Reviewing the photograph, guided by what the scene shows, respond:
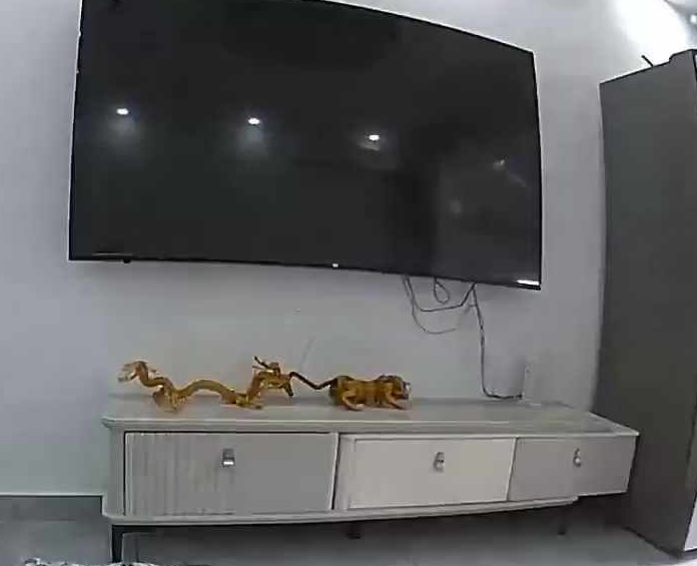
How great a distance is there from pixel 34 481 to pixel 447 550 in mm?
1311

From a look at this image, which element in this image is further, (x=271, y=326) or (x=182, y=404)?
(x=271, y=326)

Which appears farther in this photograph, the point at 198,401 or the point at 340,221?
the point at 340,221

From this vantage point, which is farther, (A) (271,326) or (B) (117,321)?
(A) (271,326)

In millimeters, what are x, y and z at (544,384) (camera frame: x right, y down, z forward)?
(754, 344, 2245)

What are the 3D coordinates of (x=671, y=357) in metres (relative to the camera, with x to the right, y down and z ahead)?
(1.163, 0.186, 1.973)

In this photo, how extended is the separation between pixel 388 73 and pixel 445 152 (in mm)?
313

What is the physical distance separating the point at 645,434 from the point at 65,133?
2176 millimetres

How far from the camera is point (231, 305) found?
181.8cm

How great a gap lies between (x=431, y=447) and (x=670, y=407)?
3.070ft

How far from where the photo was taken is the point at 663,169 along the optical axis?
80.65 inches

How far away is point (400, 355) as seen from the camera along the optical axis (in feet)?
6.636

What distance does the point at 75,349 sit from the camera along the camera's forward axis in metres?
1.668

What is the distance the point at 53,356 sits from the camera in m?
1.649

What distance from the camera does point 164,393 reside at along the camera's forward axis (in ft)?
5.379

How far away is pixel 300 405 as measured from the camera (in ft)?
5.790

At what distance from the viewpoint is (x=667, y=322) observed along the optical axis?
2.008 metres

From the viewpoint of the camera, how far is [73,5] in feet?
5.497

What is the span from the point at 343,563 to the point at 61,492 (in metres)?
0.898

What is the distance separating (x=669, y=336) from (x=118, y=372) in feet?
6.098

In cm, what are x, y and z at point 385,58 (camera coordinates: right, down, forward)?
(15.1, -74.3, 194.8)
